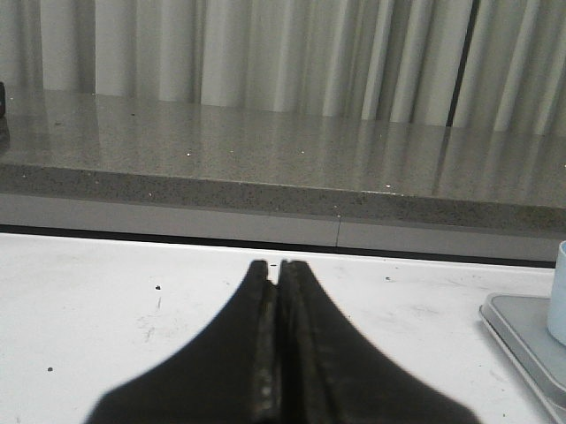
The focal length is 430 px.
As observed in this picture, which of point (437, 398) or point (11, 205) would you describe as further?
point (11, 205)

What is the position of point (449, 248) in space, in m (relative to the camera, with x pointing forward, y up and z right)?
(0.619, -0.080, 0.236)

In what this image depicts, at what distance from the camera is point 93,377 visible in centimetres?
35.3

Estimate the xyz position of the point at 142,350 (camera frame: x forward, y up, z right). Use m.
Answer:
(0.389, -0.141, -0.125)

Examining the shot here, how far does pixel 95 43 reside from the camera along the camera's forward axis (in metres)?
1.09

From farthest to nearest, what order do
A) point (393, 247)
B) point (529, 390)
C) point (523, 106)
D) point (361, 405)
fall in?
point (523, 106) > point (393, 247) > point (529, 390) > point (361, 405)

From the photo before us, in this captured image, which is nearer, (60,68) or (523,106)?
(60,68)

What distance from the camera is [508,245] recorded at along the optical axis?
2.033 ft

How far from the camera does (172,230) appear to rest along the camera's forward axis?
0.60 meters

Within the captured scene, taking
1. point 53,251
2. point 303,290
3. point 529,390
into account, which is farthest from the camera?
point 53,251

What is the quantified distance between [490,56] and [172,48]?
83.3cm

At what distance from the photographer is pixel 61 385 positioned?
0.34m

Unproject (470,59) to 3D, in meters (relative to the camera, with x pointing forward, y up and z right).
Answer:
(1.143, 0.348, 0.488)

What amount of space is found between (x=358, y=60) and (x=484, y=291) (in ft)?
2.53

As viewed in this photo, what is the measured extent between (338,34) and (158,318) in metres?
0.88

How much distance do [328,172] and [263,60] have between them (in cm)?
61.5

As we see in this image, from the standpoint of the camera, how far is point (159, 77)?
1.13 meters

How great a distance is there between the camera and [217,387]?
0.200ft

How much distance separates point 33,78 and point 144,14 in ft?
1.12

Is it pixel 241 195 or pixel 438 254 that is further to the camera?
pixel 438 254

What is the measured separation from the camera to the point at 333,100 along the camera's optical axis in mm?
1158

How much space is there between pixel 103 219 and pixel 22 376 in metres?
0.27

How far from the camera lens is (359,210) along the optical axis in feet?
1.91
